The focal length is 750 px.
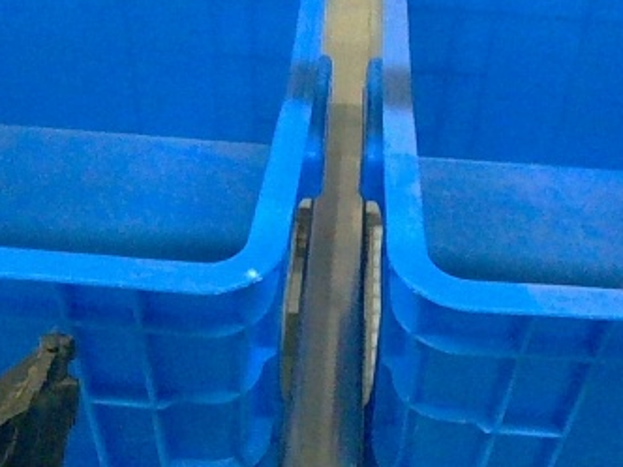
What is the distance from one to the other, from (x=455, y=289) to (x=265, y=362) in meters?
0.097

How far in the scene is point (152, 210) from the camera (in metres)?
0.540

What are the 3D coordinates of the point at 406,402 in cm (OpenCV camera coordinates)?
(3.8, 6.9, 30.9)

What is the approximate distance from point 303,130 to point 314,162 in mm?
20

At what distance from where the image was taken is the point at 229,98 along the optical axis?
569 mm

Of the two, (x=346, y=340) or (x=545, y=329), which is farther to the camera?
(x=346, y=340)

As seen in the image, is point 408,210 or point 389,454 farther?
point 389,454

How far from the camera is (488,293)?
262mm

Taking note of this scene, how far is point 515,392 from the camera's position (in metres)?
0.294

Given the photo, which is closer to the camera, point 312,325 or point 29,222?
point 312,325

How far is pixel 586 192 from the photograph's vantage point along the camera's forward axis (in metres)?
0.573

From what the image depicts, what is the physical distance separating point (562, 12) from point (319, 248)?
0.766 feet

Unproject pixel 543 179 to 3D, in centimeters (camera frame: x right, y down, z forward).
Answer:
(18.0, -4.3, 58.2)

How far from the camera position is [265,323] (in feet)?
0.978

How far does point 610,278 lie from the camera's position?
1.684 feet

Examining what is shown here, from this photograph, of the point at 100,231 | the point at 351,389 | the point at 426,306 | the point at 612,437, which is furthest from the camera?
the point at 100,231

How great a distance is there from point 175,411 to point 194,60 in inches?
11.99

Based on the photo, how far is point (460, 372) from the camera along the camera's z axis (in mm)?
288

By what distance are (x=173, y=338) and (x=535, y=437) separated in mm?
154

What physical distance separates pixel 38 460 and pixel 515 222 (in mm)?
495

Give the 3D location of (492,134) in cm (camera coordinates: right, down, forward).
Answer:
(14.0, -7.7, 57.6)

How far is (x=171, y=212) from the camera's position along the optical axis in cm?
53.8

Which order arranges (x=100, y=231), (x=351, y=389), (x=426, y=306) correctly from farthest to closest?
1. (x=100, y=231)
2. (x=351, y=389)
3. (x=426, y=306)
